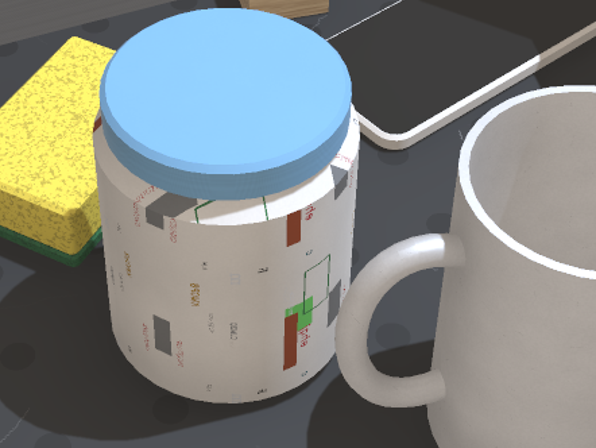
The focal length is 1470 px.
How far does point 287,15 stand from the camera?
66.3 centimetres

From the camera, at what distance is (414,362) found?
0.530m

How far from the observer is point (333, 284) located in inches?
19.39

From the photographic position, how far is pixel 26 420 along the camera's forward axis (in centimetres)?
50.7

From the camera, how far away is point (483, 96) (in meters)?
0.623

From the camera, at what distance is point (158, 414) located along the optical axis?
511 millimetres

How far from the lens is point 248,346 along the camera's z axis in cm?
48.7

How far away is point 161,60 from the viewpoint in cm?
46.6
